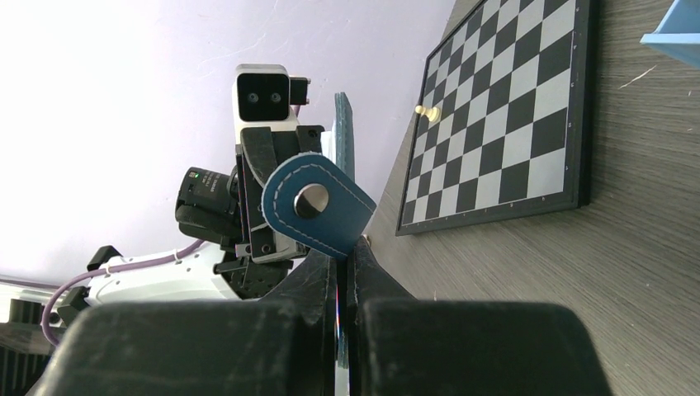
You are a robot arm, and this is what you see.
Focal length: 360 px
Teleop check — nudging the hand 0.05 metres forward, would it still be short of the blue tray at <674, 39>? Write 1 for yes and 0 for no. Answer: 1
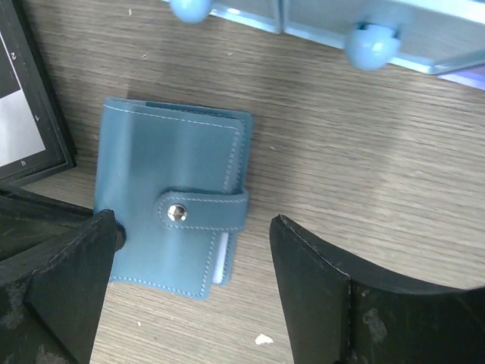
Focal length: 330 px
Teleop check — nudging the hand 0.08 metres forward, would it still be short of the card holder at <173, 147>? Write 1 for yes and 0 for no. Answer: 0
